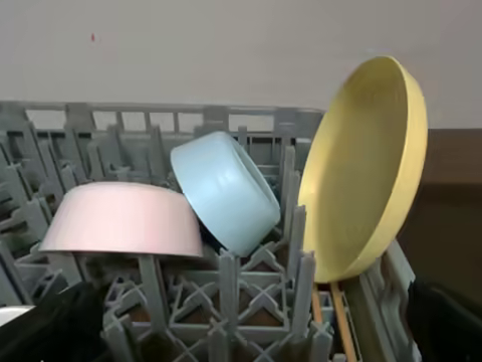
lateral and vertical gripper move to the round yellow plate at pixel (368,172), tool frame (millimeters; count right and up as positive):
98, -40
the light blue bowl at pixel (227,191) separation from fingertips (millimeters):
154
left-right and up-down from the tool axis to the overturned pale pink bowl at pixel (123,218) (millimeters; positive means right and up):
-82, -42
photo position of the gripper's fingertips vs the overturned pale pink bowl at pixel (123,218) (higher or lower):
lower
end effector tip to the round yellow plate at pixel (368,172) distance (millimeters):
204
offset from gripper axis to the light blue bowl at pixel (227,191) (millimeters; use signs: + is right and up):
-17, -43
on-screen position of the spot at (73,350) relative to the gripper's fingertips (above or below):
below
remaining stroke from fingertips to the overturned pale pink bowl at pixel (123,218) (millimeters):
108
